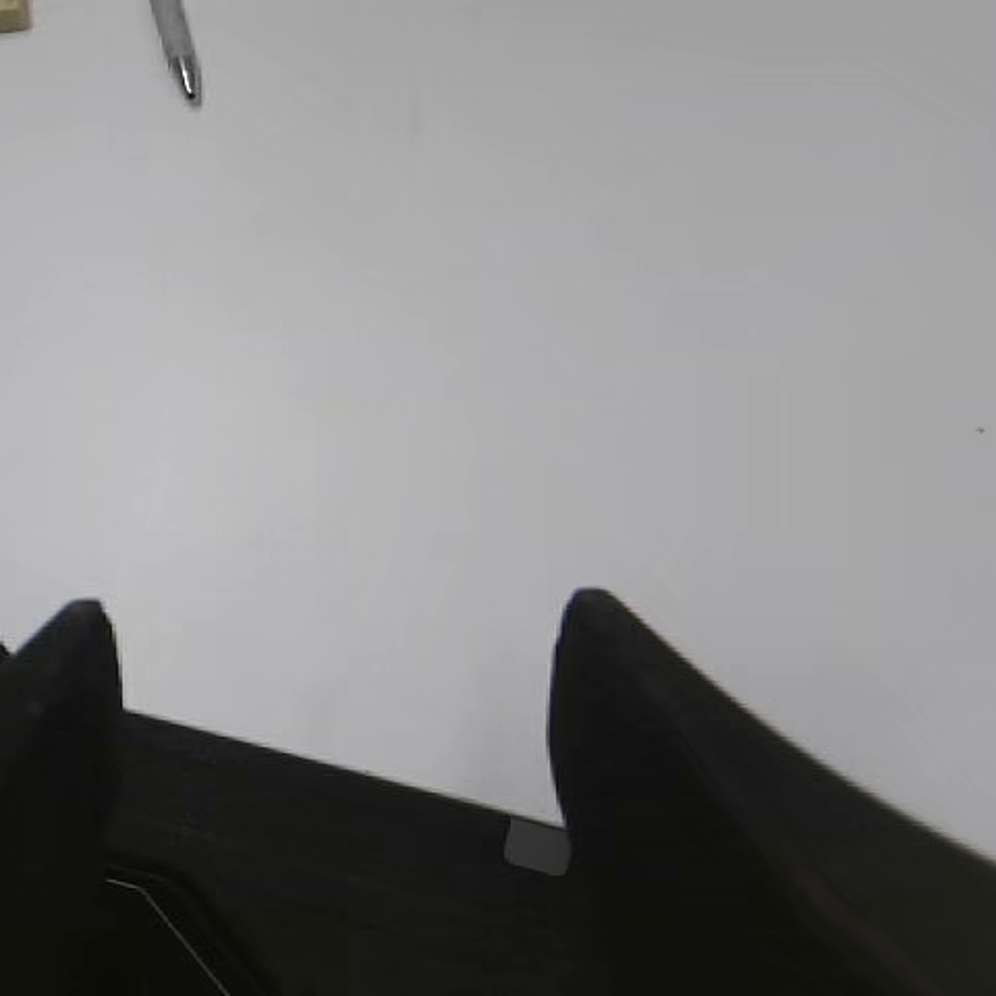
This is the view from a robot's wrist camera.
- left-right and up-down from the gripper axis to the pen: Left by 5.9 cm, up by 5.7 cm
